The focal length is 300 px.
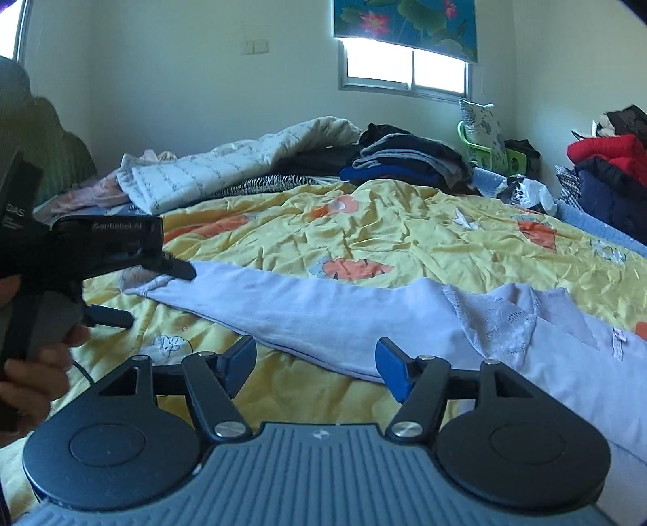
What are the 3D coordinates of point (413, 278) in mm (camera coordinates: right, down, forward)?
(106, 9, 325)

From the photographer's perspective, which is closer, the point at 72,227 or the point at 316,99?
the point at 72,227

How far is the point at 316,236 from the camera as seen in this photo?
0.419 meters

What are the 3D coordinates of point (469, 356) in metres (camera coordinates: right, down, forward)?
(0.117, 0.067, 0.206)

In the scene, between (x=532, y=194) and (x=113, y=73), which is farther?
(x=113, y=73)

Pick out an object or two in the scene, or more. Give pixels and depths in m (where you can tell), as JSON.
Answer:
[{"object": "window", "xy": [404, 68]}, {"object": "white lace panel", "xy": [493, 319]}, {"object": "white quilted blanket", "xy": [227, 166], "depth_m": 0.831}]

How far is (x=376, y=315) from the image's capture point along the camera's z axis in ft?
0.887

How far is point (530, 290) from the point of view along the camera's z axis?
10.76 inches

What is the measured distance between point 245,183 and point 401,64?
176.9cm

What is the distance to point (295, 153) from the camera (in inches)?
37.83

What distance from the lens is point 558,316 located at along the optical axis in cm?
24.3

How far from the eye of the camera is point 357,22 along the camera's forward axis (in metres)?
1.525

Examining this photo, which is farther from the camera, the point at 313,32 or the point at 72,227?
the point at 313,32

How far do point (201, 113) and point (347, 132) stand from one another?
3.841 ft

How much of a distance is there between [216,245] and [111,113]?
195.0 cm

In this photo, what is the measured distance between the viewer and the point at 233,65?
61.51 inches

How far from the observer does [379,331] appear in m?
0.249

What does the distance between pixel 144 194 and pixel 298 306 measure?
0.677 m
